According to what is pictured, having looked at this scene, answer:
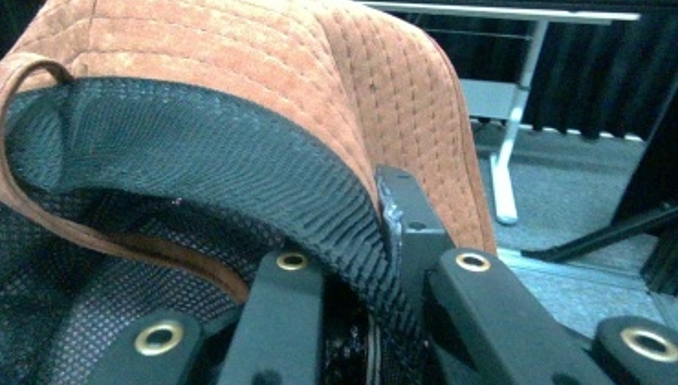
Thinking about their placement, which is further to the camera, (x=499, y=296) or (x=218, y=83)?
(x=218, y=83)

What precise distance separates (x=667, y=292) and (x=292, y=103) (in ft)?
4.89

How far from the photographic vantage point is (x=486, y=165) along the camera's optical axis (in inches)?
69.54

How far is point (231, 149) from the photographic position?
0.08m

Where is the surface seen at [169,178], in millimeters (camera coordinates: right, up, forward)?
(-34, 3, 78)

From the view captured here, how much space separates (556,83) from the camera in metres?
1.94

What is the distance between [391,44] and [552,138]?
2.15 m

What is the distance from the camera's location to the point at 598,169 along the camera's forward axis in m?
1.79

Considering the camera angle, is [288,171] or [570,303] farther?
[570,303]

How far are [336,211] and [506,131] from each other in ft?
5.59

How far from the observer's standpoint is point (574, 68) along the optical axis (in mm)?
1881

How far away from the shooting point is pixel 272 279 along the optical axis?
7.2 centimetres

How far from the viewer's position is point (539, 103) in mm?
2007

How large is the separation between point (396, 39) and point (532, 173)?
5.817 feet

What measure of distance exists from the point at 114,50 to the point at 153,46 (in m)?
0.01

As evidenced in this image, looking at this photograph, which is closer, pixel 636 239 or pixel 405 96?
pixel 405 96

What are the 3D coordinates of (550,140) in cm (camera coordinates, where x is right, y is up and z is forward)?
(104.7, 26.1, 201.4)

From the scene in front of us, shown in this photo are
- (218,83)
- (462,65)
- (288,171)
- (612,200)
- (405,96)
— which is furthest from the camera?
(462,65)

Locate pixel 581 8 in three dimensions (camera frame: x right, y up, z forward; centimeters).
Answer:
(59.5, 45.3, 98.9)

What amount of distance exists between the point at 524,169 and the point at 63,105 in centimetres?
189.8

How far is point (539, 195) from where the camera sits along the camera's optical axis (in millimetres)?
1606

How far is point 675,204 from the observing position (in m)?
1.10

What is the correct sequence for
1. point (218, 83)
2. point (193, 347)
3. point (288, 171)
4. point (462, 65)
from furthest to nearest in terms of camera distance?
point (462, 65) > point (218, 83) > point (288, 171) > point (193, 347)
